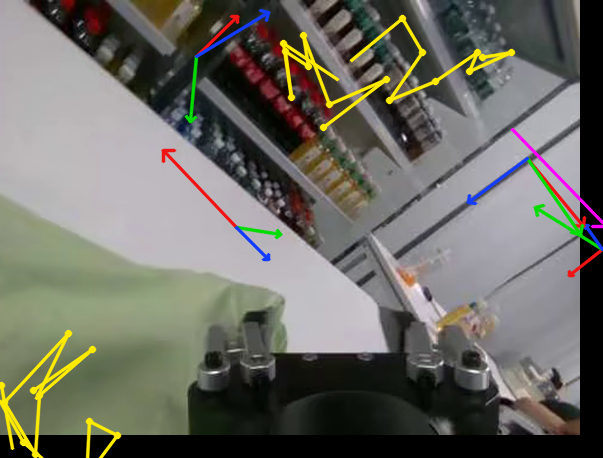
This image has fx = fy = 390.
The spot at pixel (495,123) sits 1.5 m from the camera.
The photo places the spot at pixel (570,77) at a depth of 1.5 m.
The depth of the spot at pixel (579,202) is 2.9 m.
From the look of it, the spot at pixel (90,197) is 0.3 m from the camera.
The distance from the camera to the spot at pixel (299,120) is 1.4 m.
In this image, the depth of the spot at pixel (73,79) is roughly 0.4 m.
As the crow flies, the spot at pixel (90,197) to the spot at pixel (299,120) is 1.1 m.
